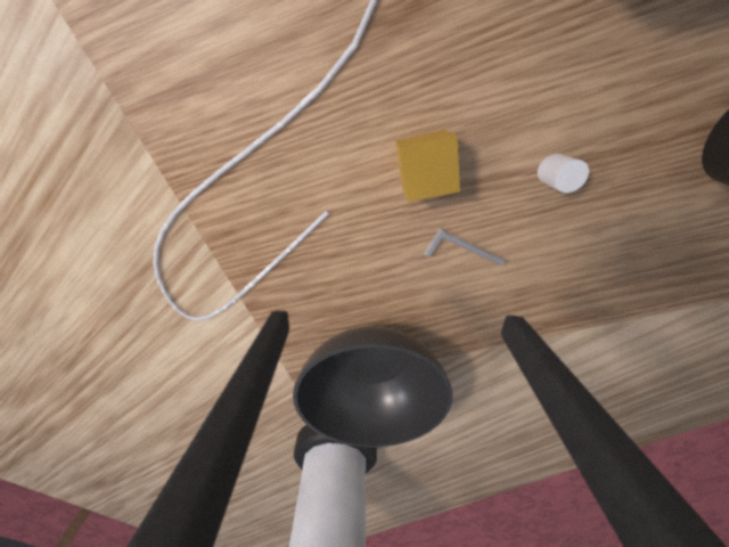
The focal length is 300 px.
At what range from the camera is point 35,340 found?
259 millimetres

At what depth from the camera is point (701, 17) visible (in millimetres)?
145

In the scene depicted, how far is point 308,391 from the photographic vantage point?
243 mm

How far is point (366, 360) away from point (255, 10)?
24.2 centimetres

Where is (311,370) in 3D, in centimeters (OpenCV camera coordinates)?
(-4.3, 7.9, 24.1)

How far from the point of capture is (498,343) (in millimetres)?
256

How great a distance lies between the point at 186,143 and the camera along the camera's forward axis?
0.177m

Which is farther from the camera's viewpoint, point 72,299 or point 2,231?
point 72,299

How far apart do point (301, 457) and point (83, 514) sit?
2.662m

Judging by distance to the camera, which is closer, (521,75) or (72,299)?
(521,75)

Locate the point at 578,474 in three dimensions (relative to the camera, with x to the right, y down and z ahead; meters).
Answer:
(1.406, 1.323, 1.962)

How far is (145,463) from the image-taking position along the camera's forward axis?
14.26 inches

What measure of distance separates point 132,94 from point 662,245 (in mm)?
347

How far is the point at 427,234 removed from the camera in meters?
0.205

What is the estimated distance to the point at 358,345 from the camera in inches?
7.61

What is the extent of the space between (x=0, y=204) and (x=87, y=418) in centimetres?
23.9

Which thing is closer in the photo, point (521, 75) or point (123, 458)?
point (521, 75)
